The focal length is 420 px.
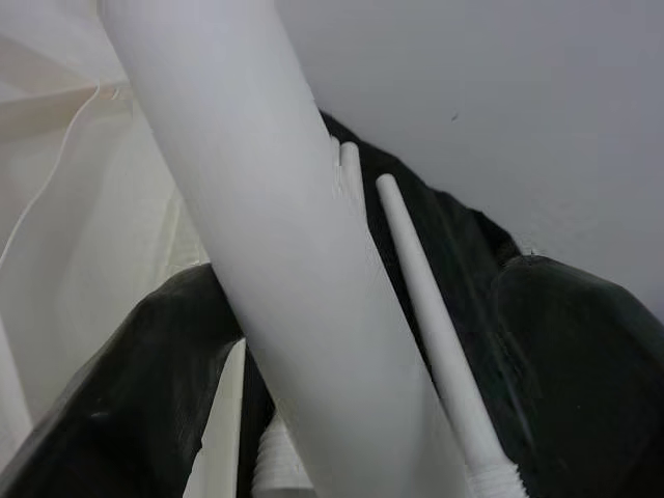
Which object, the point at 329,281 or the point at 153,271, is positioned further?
the point at 153,271

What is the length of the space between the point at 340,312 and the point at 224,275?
0.078ft

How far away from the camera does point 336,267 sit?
7.7 centimetres

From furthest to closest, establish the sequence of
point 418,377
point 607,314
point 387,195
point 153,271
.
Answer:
point 387,195
point 153,271
point 418,377
point 607,314

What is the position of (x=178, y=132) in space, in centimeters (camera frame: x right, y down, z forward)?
(-2.9, -2.2, 7.8)

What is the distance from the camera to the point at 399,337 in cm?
8.3

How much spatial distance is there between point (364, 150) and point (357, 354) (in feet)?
1.688

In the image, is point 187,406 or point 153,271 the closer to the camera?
point 187,406

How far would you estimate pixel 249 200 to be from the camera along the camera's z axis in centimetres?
7.5

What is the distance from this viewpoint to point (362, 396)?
79mm

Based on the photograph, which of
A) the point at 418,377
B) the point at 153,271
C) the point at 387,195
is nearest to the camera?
the point at 418,377

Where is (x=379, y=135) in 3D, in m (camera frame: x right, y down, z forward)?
(0.056, -0.155, 0.555)

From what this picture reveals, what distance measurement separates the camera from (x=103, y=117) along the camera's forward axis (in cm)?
27.6

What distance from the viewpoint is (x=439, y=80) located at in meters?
0.505

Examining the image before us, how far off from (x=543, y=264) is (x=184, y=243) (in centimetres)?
22.8

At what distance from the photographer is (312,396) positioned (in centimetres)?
8.1

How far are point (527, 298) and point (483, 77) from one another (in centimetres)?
50.3

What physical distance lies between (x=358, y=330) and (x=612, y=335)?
0.040 metres

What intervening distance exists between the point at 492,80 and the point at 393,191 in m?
0.186

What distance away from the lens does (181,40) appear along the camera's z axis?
73 millimetres

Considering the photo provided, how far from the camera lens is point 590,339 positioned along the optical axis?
0.216 ft

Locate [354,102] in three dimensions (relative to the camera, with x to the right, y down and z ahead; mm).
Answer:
(21, -183, 509)
